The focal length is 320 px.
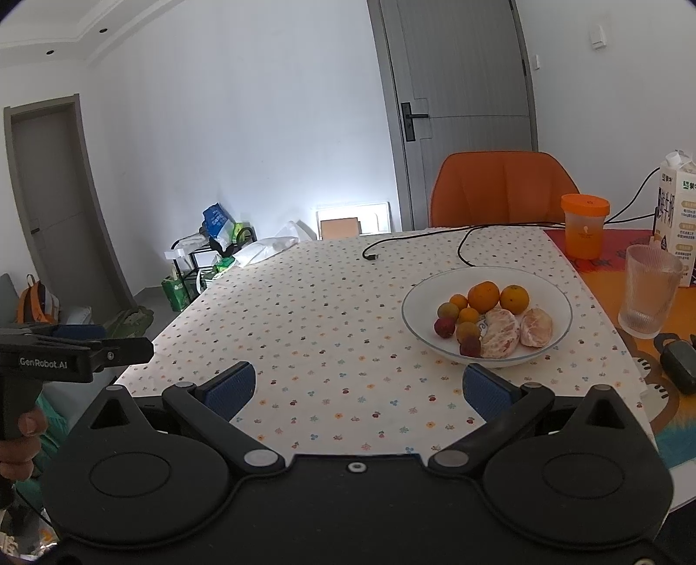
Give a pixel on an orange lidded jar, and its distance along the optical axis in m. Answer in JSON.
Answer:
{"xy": [584, 226], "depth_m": 0.470}

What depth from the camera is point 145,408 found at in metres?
0.073

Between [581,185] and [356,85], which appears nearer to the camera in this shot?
[581,185]

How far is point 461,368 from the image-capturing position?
0.326 meters

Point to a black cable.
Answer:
(461, 244)

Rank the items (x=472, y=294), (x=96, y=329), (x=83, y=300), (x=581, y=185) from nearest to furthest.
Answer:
(x=96, y=329) < (x=472, y=294) < (x=581, y=185) < (x=83, y=300)

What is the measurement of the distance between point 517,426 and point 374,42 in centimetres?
201.4

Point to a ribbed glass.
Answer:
(649,290)

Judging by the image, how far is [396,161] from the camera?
5.865 feet

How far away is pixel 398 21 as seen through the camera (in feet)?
4.523

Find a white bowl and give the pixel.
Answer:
[418,324]

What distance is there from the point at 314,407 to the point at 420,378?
0.113 m

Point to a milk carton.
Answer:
(677, 217)

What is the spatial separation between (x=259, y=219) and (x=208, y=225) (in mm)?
359

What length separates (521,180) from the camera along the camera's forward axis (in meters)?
0.841

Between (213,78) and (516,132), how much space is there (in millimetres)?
1937

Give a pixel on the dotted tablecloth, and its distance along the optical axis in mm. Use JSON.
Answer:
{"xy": [326, 313], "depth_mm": 473}

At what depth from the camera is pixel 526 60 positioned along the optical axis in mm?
1337

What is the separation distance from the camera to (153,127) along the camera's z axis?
1841 millimetres

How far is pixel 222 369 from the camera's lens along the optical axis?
15.20 inches

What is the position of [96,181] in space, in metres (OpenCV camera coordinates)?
(-2.336, -0.944, 2.084)

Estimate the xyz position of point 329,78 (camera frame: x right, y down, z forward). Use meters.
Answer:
(-0.167, -1.222, 1.616)

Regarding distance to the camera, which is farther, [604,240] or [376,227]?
[376,227]
